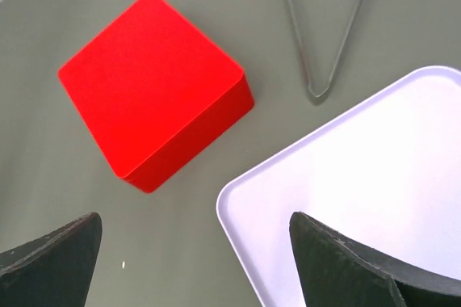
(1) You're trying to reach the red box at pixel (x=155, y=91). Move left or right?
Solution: left
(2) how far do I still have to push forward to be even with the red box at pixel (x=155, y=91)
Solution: 26.0 centimeters
